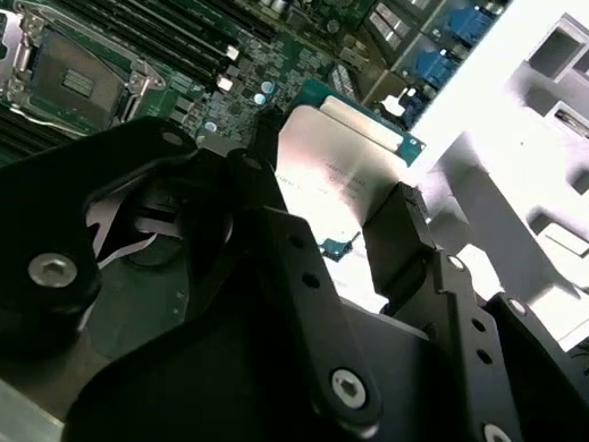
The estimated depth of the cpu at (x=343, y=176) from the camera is 151 mm.
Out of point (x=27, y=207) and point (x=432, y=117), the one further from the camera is point (x=432, y=117).
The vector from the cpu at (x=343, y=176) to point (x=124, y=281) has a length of 225 mm.
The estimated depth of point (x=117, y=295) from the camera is 307 mm.
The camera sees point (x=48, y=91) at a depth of 302 mm.
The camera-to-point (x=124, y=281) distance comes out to 319 mm.
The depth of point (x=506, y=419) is 74 mm.
